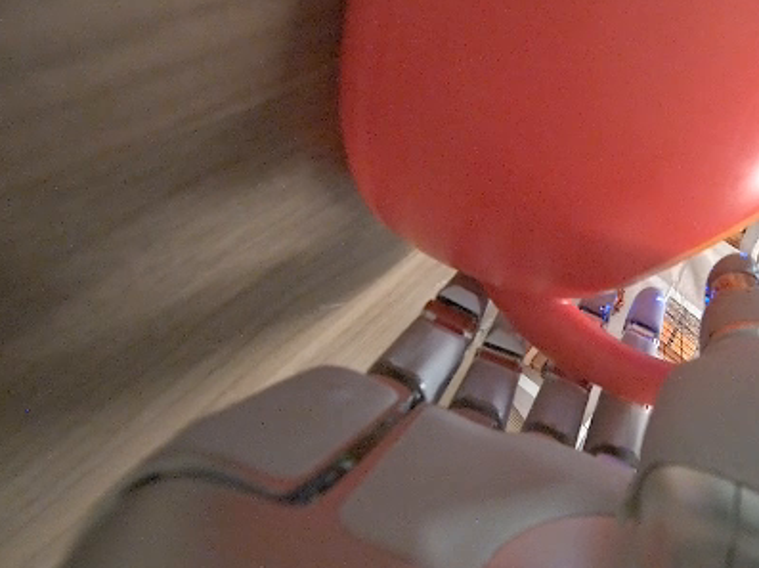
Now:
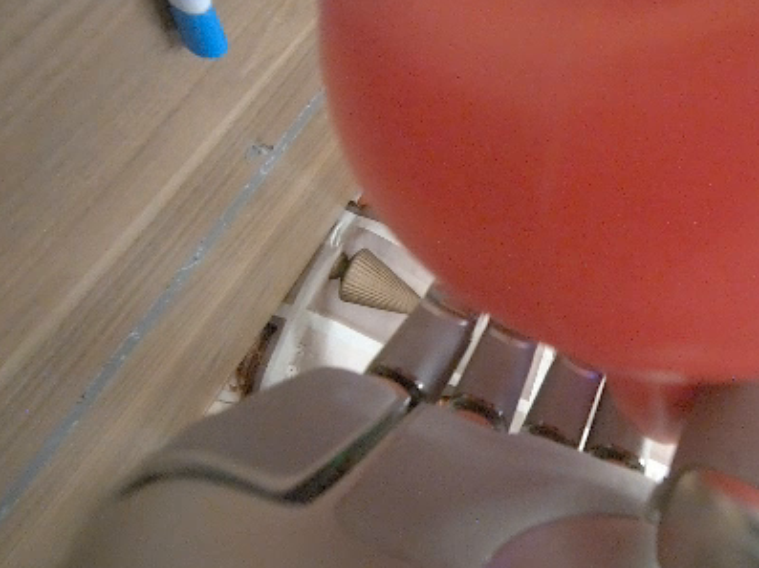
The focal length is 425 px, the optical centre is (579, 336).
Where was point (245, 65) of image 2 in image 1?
hidden
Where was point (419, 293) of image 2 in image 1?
hidden
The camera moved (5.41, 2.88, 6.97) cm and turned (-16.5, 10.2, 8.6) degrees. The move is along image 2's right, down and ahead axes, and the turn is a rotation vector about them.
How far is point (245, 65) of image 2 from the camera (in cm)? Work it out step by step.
Match in image 1: hidden, so can't triangulate
Estimated depth ≈ 26.3 cm
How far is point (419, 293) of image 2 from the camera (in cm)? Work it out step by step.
Match in image 1: hidden, so can't triangulate
Estimated depth ≈ 65.4 cm
